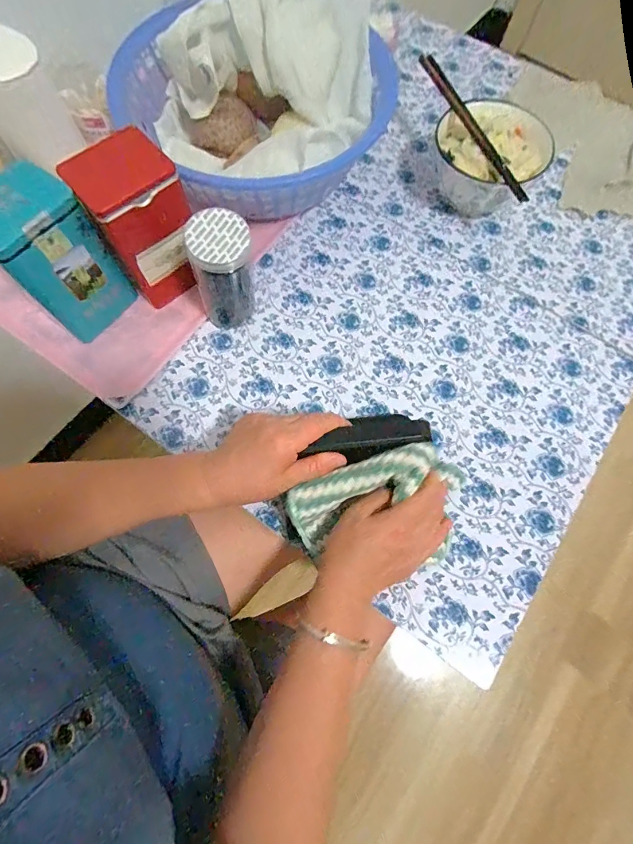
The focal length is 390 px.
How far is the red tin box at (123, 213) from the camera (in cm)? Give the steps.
Opposite edges: (95, 143), (193, 285)
Actual size ≈ 17.7 cm
Apparent size = sqrt((193 - 95)^2 + (285 - 143)^2) = 173 px
Distance from the camera = focal length * actual size / apparent size = 390 * 17.7 / 173 = 39.9 cm
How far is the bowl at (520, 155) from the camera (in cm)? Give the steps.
Opposite edges: (435, 149), (555, 149)
Actual size ≈ 15.0 cm
Apparent size = 555 - 435 = 120 px
Distance from the camera = focal length * actual size / apparent size = 390 * 15.0 / 120 = 48.8 cm
